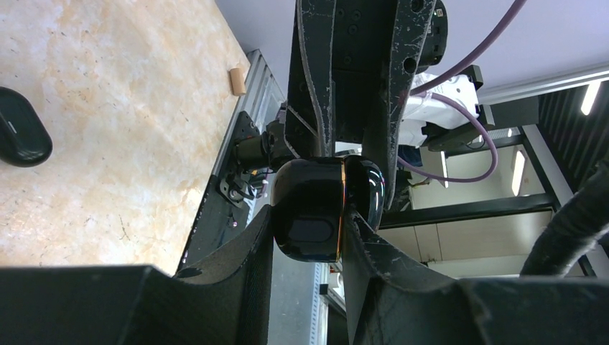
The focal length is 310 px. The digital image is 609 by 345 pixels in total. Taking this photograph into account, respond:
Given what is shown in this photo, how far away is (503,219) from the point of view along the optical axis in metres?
3.989

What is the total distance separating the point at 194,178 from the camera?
1.549 ft

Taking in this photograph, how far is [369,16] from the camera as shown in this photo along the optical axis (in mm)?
182

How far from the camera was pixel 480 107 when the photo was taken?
43.1 centimetres

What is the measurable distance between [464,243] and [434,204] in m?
0.637

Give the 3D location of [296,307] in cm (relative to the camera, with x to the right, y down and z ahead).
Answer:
(-3.1, 31.2, 71.4)

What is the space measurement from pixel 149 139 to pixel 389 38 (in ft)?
1.124

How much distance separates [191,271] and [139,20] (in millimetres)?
464

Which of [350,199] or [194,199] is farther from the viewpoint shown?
[194,199]

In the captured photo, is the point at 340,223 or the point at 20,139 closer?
the point at 340,223

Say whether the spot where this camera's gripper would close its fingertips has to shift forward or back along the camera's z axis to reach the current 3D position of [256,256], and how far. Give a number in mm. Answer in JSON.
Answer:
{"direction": "back", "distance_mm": 60}

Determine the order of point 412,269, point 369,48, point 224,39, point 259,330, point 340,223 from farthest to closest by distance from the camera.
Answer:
point 224,39 → point 369,48 → point 340,223 → point 259,330 → point 412,269

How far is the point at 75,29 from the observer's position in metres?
0.333

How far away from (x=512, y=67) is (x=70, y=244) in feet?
2.978

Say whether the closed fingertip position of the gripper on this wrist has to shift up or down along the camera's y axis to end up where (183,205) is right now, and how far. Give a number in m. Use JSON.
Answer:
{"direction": "down", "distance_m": 0.027}

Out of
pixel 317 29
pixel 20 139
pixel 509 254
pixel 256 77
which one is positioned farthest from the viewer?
pixel 509 254

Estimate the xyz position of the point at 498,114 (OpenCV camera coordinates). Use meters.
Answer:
(0.545, -0.167, 0.890)

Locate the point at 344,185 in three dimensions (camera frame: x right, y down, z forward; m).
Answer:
(0.014, 0.005, 0.123)

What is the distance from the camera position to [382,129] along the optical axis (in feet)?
0.561

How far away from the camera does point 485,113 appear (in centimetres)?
42.6

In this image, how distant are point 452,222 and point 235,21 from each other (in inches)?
164.50

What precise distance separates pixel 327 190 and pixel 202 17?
1.855 feet

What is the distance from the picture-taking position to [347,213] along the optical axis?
132 mm

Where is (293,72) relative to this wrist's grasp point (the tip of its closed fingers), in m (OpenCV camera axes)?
(-0.010, -0.081, 0.044)

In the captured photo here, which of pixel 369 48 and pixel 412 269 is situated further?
pixel 369 48

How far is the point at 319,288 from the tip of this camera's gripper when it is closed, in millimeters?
783

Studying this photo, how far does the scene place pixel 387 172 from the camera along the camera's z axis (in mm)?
160
